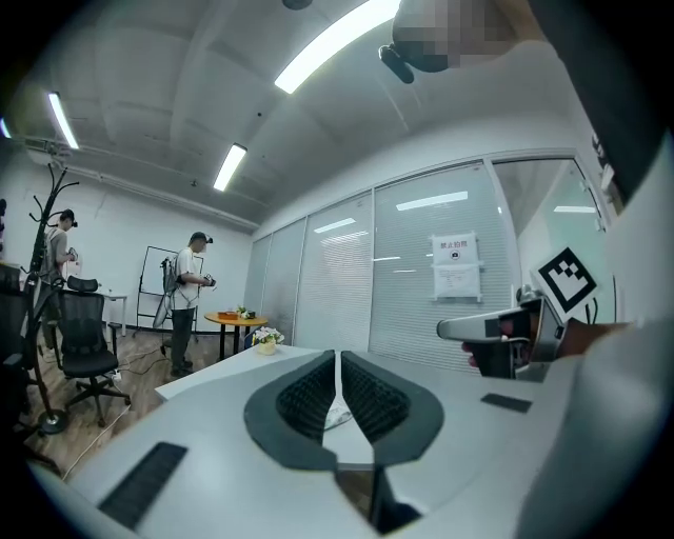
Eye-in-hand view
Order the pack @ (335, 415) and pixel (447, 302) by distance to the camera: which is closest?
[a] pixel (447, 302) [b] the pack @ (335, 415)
[b] the pack @ (335, 415)
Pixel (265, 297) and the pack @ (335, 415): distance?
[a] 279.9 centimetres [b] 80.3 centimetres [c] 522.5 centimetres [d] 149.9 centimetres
[a] 279.9 centimetres
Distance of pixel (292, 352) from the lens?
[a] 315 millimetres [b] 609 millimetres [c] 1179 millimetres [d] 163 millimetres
[c] 1179 millimetres
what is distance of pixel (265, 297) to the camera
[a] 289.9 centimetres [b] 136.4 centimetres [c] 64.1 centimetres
[a] 289.9 centimetres
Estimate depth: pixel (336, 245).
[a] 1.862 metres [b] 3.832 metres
[a] 1.862 metres
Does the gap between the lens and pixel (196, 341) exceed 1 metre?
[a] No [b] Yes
[b] Yes
